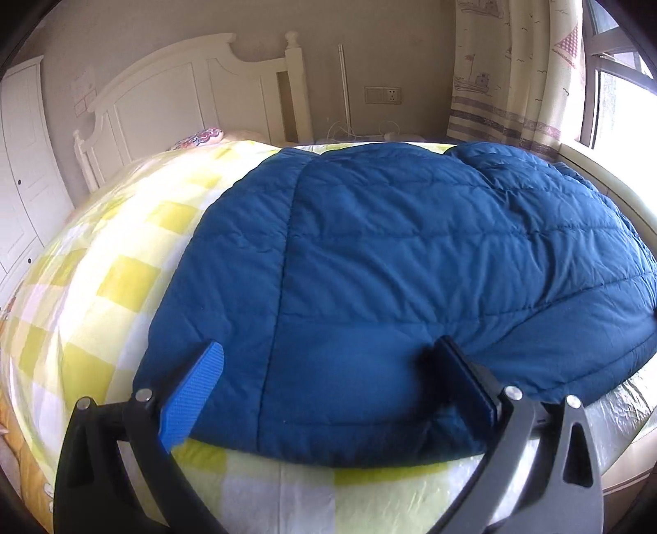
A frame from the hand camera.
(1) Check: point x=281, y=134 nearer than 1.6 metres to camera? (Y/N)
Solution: Y
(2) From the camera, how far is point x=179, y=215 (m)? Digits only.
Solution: 0.275
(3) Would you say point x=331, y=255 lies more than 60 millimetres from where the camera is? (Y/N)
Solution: Y
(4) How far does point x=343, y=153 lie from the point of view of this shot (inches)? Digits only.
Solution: 8.6
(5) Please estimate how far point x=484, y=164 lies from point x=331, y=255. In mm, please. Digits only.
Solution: 173
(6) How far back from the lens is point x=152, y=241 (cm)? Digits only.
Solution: 23.1
